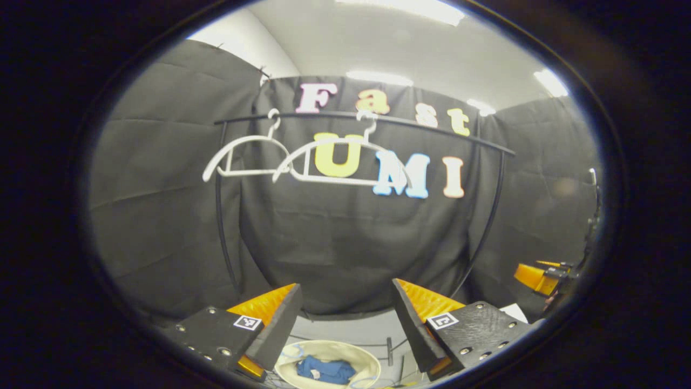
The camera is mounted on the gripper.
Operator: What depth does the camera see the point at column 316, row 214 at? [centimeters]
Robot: 101 cm
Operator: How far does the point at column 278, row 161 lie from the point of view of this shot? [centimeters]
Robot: 102 cm
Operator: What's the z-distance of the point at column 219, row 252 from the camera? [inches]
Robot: 31 in
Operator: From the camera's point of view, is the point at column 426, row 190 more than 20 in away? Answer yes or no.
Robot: yes
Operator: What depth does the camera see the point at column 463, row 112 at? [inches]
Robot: 37 in
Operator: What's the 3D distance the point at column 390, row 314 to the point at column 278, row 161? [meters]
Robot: 1.59 m
